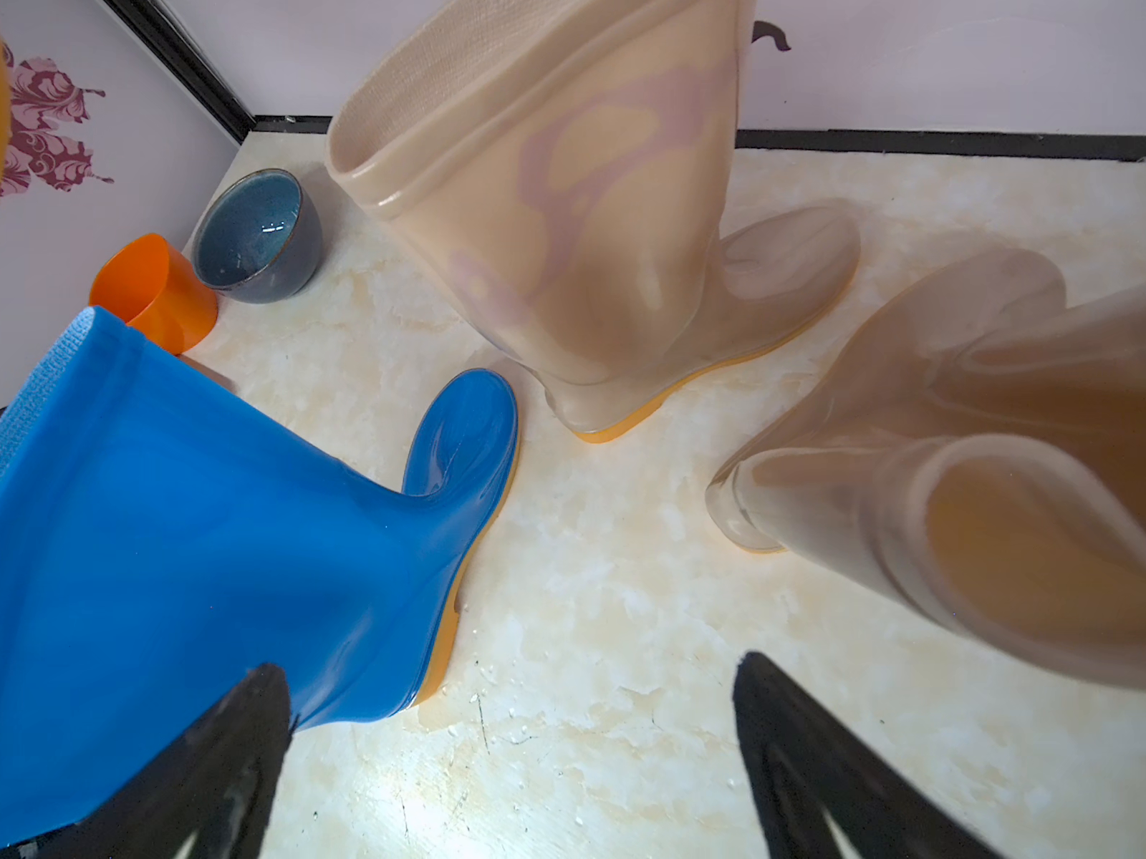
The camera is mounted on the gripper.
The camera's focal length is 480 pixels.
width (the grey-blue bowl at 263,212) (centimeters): 14.1
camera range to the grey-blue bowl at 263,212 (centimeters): 54.6
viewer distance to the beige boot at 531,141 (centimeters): 16.9
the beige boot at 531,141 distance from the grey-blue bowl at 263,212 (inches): 19.3
